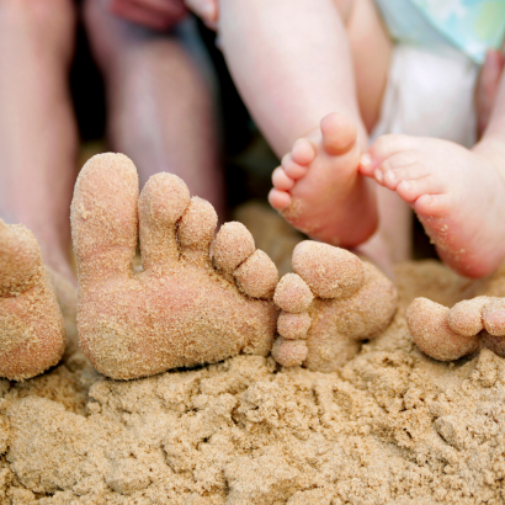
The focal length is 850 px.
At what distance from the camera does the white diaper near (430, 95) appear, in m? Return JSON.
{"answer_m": 0.493}
